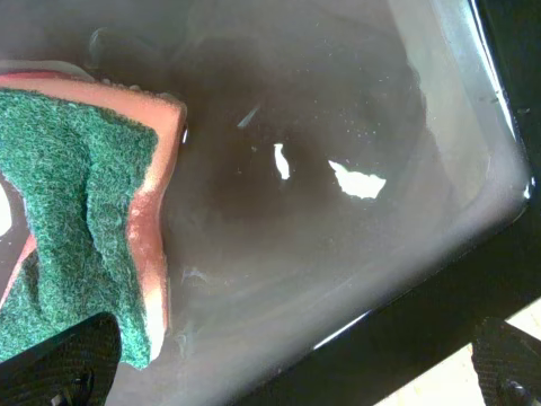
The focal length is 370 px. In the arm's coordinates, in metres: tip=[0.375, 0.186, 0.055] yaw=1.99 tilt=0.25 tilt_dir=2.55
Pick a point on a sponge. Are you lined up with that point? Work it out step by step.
Sponge: at (77, 137)
Spot straight below the gripper: (265, 244)
Error right in the picture ≈ -0.052 m
Error up in the picture ≈ 0.048 m
Picture right, in the arm's axes = (cos(yaw), sin(yaw)) = (cos(1.99), sin(1.99)) = (-0.407, 0.913)
Picture up, in the arm's axes = (-sin(yaw), cos(yaw)) = (-0.913, -0.407)
Move = error right × picture right + error up × picture up = -0.052 × (-0.407, 0.913) + 0.048 × (-0.913, -0.407) = (-0.023, -0.067) m
Target = tip + move = (0.375, 0.186) + (-0.023, -0.067) = (0.352, 0.119) m
Length of the move = √((-0.023)² + (-0.067)²) = 0.071 m
Lined up (within 0.02 m)? 0.071 ≥ 0.02, so no
